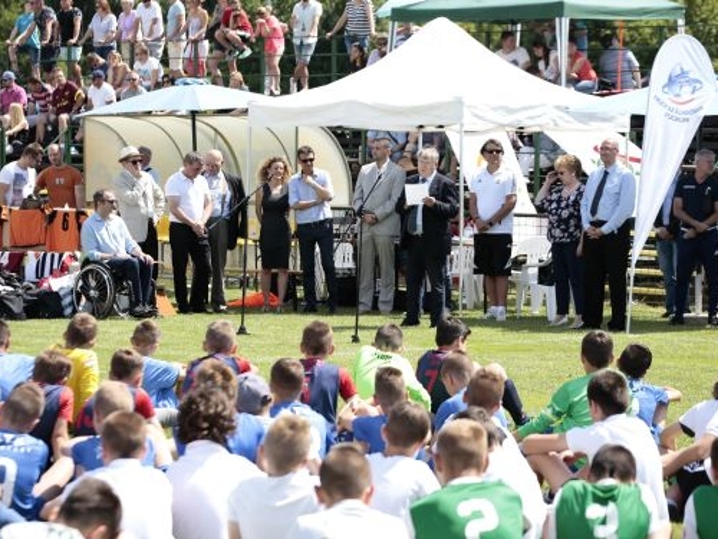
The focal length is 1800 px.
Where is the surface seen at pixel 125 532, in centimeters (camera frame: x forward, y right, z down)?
(681, -88, 99)

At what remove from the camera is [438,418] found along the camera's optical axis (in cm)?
962

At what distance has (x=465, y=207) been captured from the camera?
24380 mm

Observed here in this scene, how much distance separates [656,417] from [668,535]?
9.04ft

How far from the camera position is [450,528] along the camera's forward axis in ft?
22.9

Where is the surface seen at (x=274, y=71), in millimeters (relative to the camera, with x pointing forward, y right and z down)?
(30606, -1428, -3369)

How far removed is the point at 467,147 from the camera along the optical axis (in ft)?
81.1

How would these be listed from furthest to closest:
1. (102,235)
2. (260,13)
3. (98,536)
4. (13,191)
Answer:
(260,13), (13,191), (102,235), (98,536)

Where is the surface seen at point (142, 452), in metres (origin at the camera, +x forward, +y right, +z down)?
(7.62, -0.91, 0.77)

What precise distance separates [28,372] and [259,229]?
457 inches

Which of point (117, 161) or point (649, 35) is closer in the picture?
point (117, 161)

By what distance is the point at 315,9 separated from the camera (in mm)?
30194

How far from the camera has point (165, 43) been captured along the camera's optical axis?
106 ft

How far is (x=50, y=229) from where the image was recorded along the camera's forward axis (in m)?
20.4

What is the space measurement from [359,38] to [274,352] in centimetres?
1494

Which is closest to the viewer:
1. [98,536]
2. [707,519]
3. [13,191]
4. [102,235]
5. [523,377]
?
[98,536]

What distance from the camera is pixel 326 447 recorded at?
9.56 m

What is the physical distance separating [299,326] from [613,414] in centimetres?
962

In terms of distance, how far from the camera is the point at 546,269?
1986cm

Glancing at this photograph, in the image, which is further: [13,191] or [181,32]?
[181,32]

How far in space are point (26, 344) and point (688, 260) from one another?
277 inches

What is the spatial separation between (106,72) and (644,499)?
24210 millimetres

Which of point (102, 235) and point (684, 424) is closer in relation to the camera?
point (684, 424)
